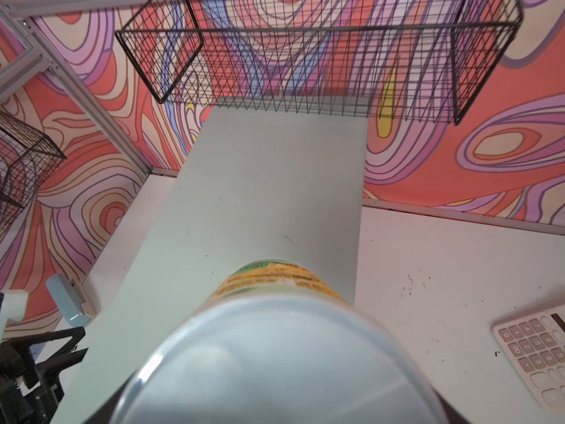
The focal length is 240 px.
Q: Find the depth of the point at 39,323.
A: about 60.1 cm
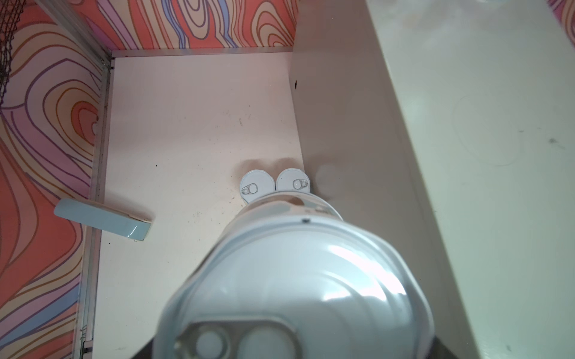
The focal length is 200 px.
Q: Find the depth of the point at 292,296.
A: about 6.3 cm
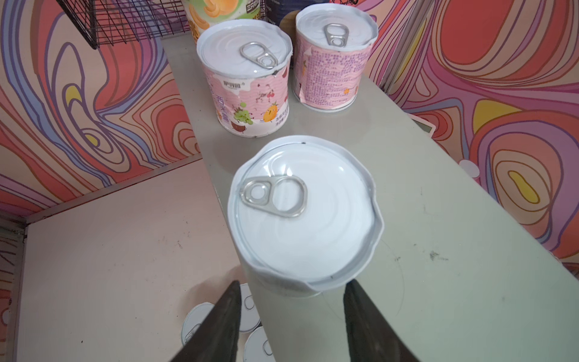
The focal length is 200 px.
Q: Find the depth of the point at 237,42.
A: about 16.6 cm
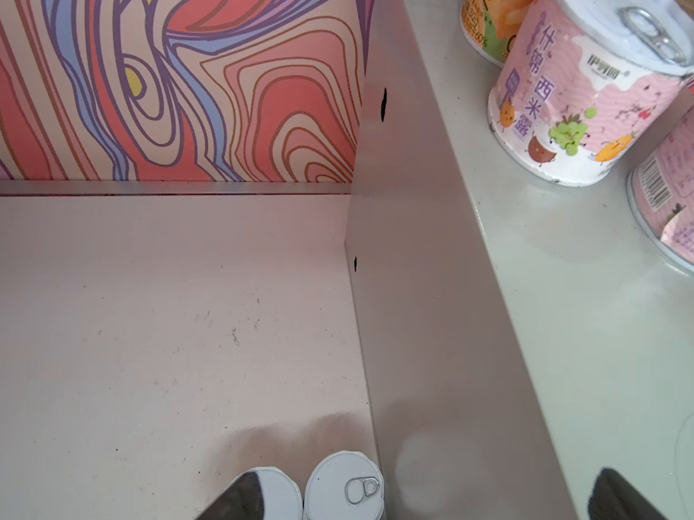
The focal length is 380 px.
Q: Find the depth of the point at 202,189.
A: about 60.9 cm
